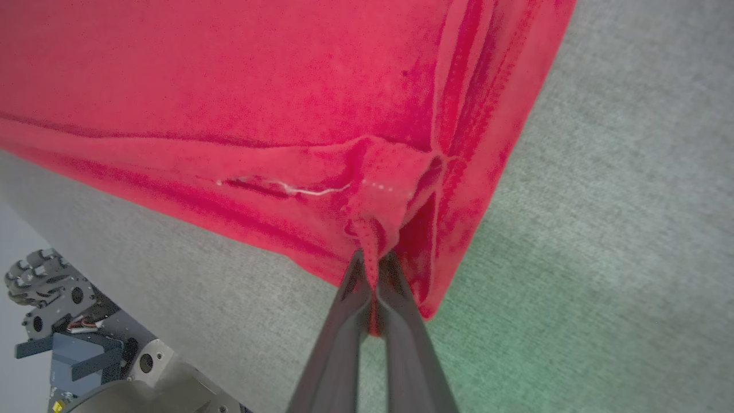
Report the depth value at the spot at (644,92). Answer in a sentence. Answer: The camera's distance to the spot at (644,92) comes out to 90 mm.
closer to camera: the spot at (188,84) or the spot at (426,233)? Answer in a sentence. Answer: Comparing how far the spot at (188,84) and the spot at (426,233) are from the camera, the nearer is the spot at (426,233).
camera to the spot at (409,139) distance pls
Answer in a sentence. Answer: The range from the camera to the spot at (409,139) is 100 mm.
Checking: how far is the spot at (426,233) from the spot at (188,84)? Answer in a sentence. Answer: The spot at (188,84) lies at a distance from the spot at (426,233) of about 118 mm.
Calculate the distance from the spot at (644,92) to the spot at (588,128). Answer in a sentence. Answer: Going straight from the spot at (644,92) to the spot at (588,128) covers 21 mm.
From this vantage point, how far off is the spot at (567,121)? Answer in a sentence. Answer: The estimated depth of the spot at (567,121) from the camera is 94 mm.
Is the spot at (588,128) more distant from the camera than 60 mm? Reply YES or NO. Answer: YES
